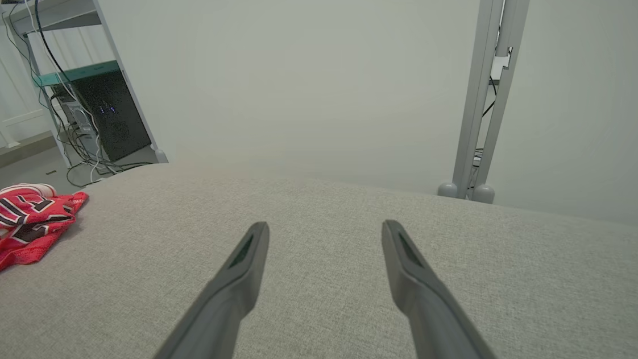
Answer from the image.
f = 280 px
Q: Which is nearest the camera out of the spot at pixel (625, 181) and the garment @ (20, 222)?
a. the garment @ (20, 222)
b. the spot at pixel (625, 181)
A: a. the garment @ (20, 222)
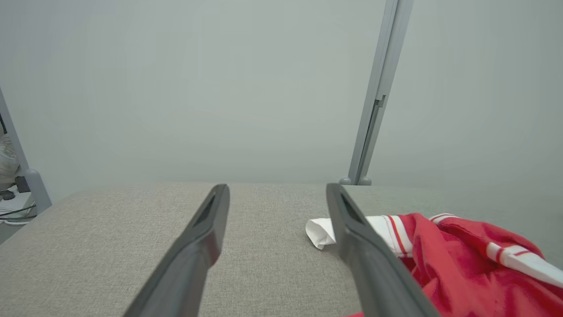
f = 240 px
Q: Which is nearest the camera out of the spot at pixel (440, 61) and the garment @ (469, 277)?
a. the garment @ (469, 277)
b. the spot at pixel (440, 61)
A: a. the garment @ (469, 277)
